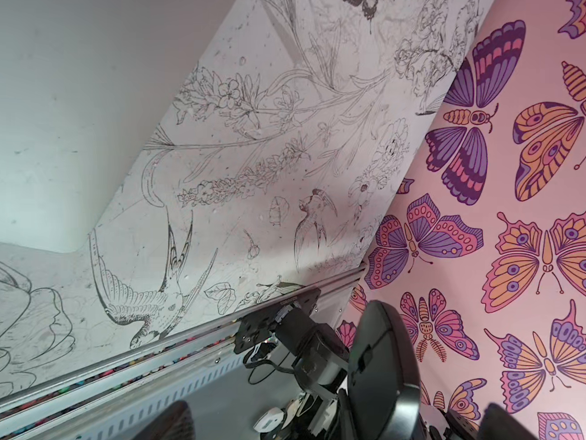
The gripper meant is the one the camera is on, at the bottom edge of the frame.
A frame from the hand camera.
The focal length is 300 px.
Tell me if the black mouse near <381, 381> is further right than the fingers.
1. No
2. Yes

2.

How far into the scene is the black mouse near <381, 381>, counting from the camera?
1. 10cm
2. 6cm
3. 15cm

3.

